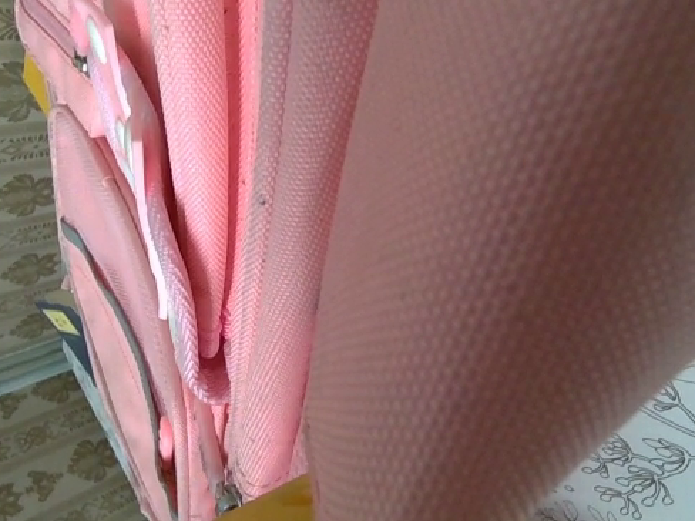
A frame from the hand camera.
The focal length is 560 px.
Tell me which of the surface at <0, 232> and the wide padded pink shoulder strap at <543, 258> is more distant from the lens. surface at <0, 232>
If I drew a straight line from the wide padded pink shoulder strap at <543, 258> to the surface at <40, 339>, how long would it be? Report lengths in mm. 952
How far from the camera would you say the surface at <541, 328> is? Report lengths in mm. 54
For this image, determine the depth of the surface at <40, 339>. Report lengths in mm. 856
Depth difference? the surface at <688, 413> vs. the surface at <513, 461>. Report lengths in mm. 104
